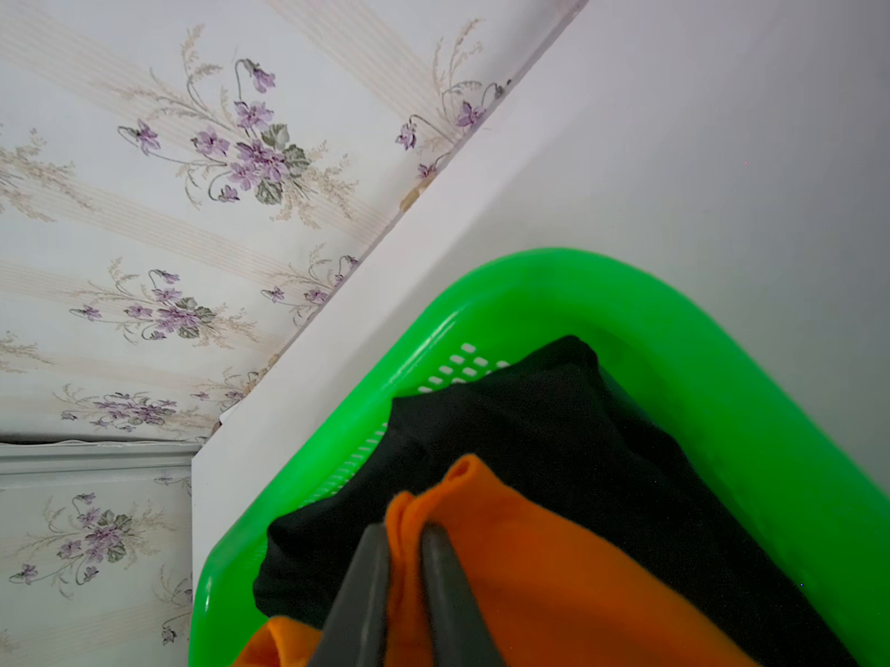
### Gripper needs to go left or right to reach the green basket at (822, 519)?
right

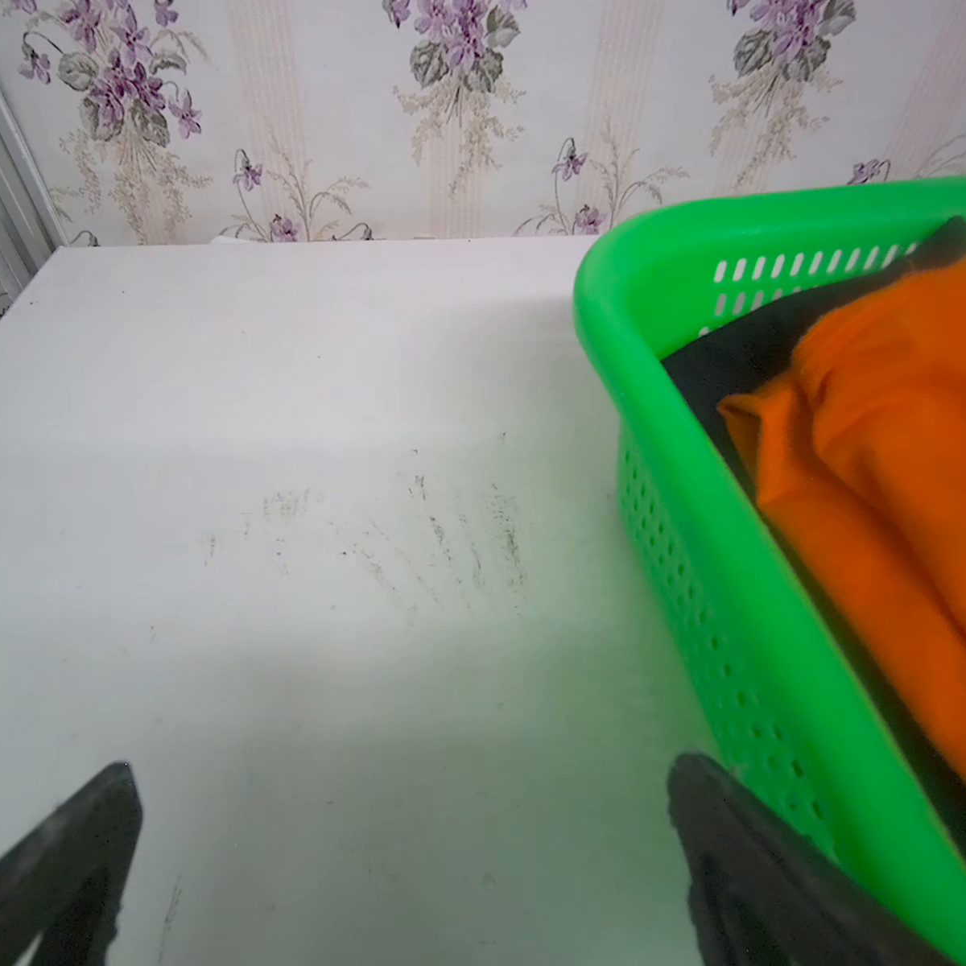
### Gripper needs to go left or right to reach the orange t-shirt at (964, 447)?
right

